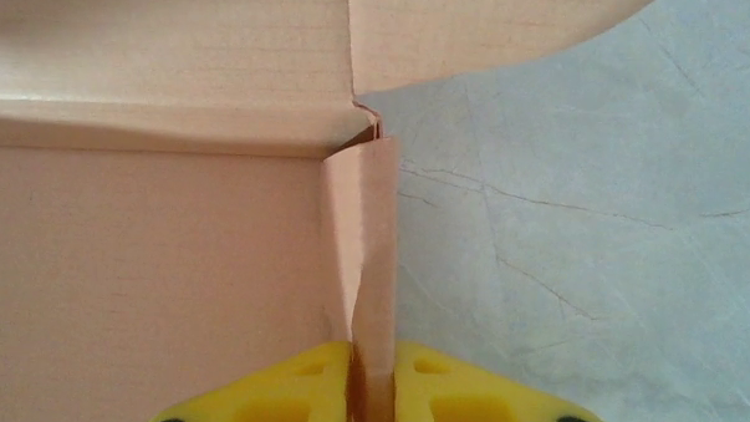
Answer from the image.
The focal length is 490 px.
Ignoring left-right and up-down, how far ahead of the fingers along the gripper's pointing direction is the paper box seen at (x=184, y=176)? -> 4.3cm
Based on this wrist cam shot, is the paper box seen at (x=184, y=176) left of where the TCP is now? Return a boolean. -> true
